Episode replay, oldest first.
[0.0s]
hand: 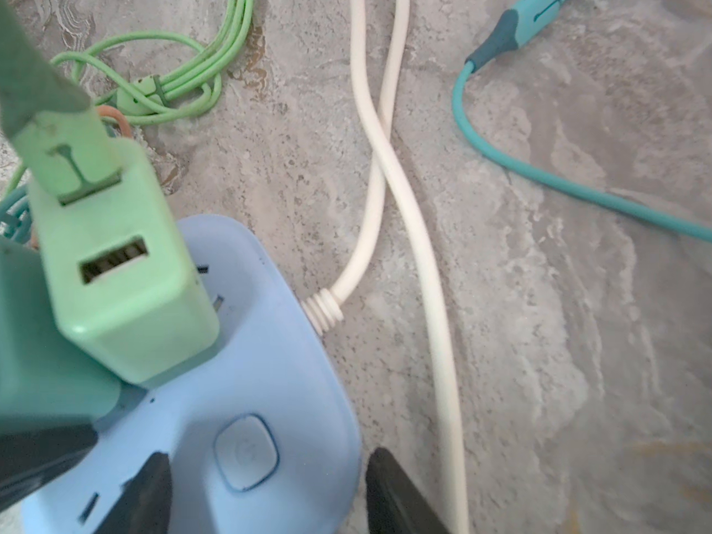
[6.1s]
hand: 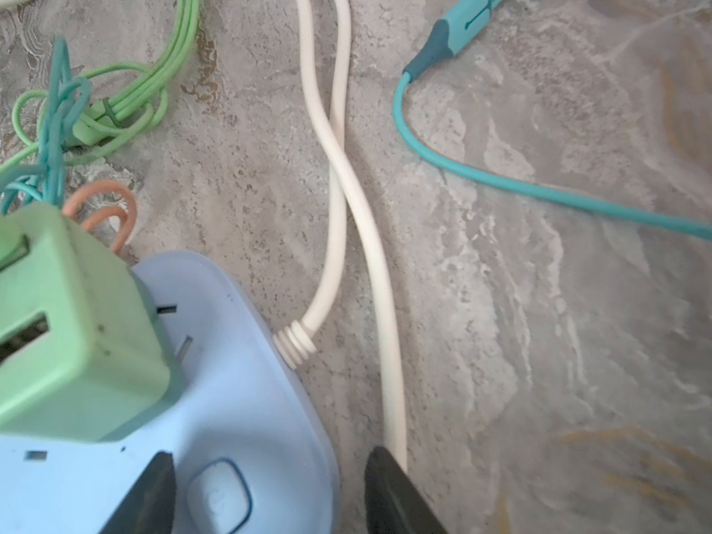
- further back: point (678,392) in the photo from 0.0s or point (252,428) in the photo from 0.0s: point (678,392) in the photo from 0.0s
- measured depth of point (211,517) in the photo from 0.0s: 8.7 cm
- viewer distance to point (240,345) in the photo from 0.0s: 9.9 cm
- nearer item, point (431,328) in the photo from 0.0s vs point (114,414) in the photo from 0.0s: point (114,414) in the photo from 0.0s
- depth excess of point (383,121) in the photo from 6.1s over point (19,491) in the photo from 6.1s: 7.0 cm
